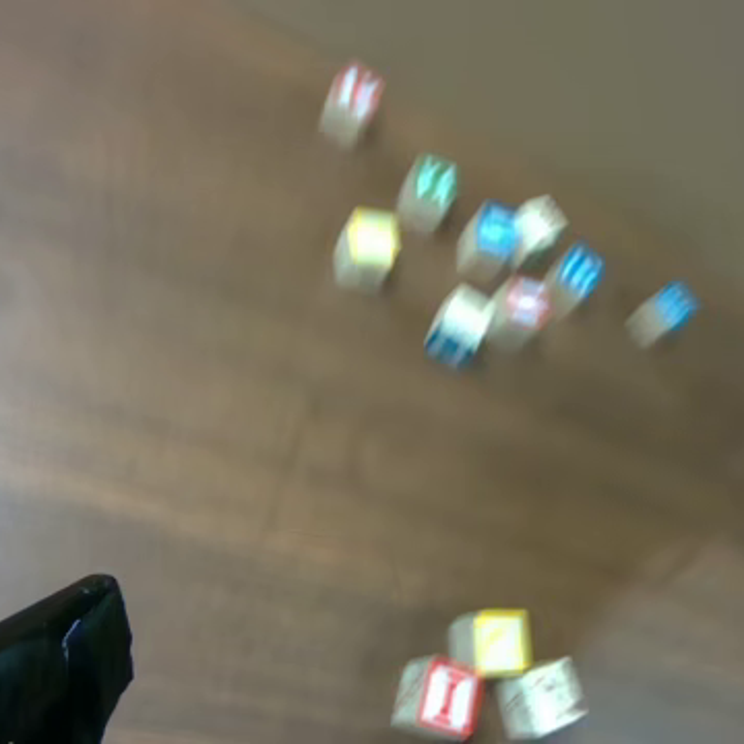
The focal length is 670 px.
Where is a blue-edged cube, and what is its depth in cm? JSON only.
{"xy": [486, 246], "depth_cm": 48.5}
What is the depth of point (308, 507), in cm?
36.4
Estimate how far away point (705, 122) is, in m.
0.526
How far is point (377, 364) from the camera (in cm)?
42.5
